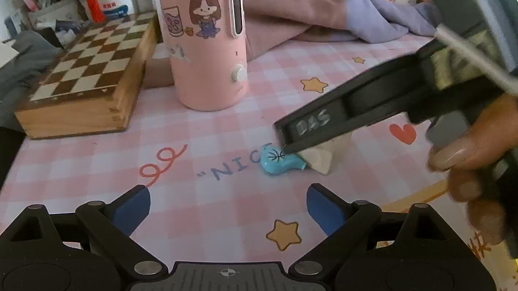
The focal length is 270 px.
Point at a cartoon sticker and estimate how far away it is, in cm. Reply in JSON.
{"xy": [204, 5], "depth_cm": 22.7}
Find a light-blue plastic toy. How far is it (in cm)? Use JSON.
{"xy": [276, 162], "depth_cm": 23.5}
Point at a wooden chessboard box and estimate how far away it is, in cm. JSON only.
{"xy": [88, 91], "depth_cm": 26.6}
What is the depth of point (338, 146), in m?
0.244
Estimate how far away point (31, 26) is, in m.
0.498
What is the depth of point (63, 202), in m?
0.219
